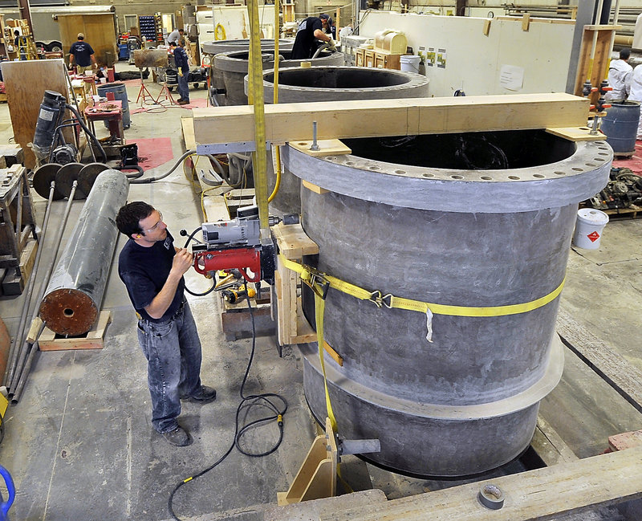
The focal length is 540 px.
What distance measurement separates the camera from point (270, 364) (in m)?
3.85

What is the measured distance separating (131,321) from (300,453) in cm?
211

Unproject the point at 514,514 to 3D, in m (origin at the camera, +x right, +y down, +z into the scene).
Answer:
(0.68, 0.90, 1.92)

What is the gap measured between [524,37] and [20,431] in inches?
303

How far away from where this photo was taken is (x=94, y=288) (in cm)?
421

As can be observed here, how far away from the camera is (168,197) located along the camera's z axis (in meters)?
7.42

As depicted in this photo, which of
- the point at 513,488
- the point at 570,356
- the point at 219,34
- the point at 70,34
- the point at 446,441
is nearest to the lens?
the point at 513,488

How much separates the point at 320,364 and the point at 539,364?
3.57 feet

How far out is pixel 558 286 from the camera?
99.0 inches

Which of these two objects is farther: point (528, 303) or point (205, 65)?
point (205, 65)

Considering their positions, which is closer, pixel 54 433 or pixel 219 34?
pixel 54 433

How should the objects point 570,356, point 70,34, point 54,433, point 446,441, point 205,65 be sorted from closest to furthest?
point 446,441 < point 54,433 < point 570,356 < point 205,65 < point 70,34

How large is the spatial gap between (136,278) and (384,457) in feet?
5.19

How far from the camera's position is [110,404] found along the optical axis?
3.49m

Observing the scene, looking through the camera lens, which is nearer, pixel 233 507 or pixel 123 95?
pixel 233 507

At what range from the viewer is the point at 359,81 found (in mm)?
5688

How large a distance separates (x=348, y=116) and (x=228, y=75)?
426cm

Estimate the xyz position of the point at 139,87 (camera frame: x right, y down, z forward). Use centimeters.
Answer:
(-567, -538, 1692)

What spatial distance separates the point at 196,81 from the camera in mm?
15961

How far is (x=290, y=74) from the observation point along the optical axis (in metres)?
5.42

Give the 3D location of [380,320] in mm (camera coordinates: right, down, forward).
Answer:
(270, 272, 2451)

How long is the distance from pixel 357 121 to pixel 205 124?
0.72 meters

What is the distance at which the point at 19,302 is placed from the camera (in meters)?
4.82
